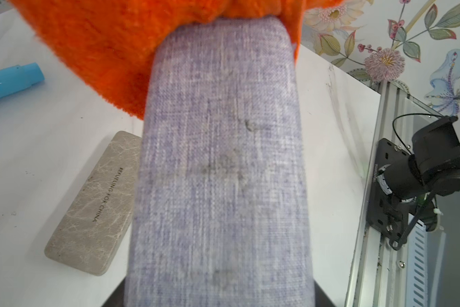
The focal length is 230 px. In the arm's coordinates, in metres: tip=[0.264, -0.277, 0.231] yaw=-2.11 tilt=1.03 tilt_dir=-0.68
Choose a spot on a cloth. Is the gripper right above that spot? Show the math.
Cloth: pixel (219, 284)
Where the gripper would land: (218, 279)
Gap right in the image: about -0.007 m
Gap up in the image: about -0.003 m
Image right, in the arm's axes = (cos(yaw), sin(yaw)) = (cos(-2.11), sin(-2.11)) = (-0.513, -0.858)
Image up, in the arm's axes = (-sin(yaw), cos(yaw)) = (0.858, -0.513)
Move = gap right * image right + gap up * image up = -0.007 * (-0.513, -0.858) + (-0.003) * (0.858, -0.513) = (0.001, 0.008) m
Target = tip + move = (0.264, -0.277) + (0.001, 0.008) = (0.265, -0.269) m
Length of the move = sqrt(0.001^2 + 0.008^2) = 0.008 m
Lined up (within 0.02 m)? 0.008 < 0.02, so yes
